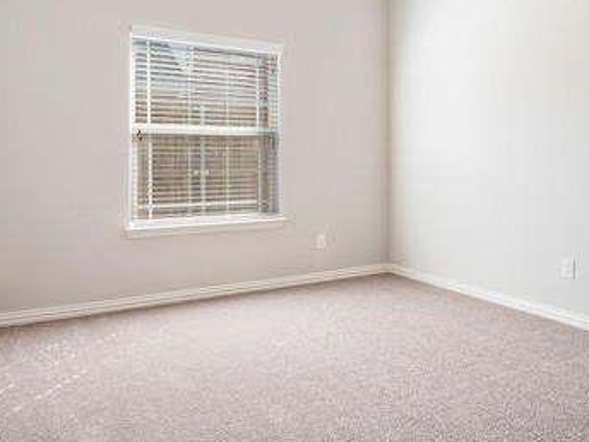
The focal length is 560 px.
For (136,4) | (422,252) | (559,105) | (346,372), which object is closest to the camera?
(346,372)

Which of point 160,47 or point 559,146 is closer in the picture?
point 559,146

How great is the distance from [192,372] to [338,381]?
0.71 meters

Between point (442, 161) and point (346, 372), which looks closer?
point (346, 372)

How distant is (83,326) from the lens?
3.69 m

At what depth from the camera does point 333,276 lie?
15.7 ft

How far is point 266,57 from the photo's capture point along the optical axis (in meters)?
4.43

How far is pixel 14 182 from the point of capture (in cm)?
369

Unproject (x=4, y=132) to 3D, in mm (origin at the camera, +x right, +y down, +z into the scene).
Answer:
(-1742, -552, 3634)

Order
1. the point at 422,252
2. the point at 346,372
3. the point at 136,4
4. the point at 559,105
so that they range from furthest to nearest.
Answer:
the point at 422,252 > the point at 136,4 > the point at 559,105 > the point at 346,372

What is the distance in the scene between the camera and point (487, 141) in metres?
3.86

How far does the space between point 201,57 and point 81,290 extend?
181cm

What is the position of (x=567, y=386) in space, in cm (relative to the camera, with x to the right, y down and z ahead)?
(123, 74, 247)

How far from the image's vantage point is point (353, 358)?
116 inches

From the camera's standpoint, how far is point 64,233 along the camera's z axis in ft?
12.6

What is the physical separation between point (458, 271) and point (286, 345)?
1676mm

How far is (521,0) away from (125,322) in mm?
3292

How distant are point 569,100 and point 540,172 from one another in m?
0.50

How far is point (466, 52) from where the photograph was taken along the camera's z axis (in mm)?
3982

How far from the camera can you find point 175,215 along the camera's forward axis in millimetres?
4231

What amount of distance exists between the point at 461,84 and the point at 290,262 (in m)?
1.95

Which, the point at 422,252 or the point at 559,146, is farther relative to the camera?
the point at 422,252

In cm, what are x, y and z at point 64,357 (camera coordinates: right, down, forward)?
(-116, 68, 316)
